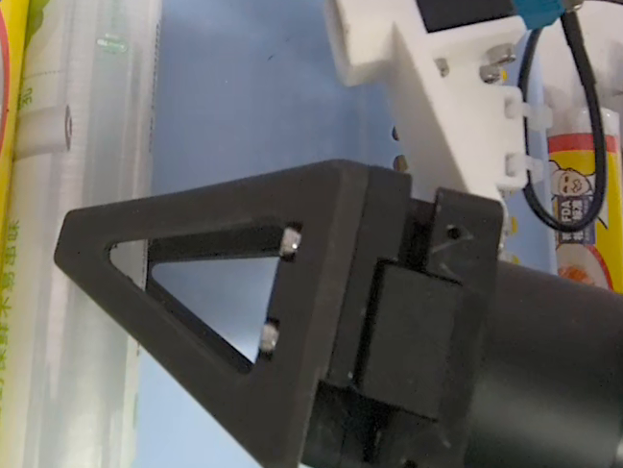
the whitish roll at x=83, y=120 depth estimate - 18.6 cm
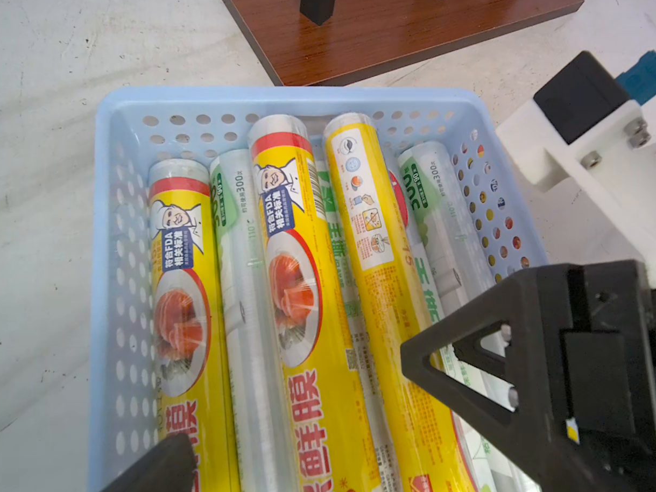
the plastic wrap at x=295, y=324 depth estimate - 19.1 cm
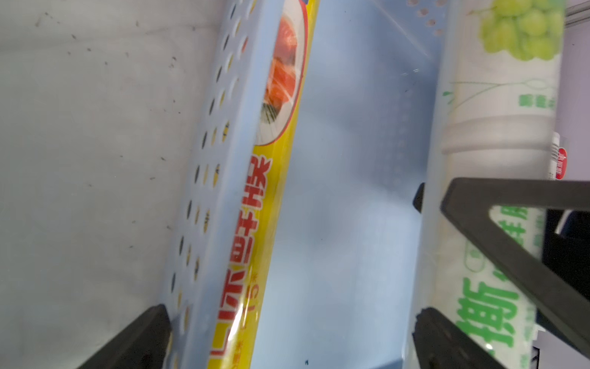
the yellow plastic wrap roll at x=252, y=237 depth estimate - 11.3 cm
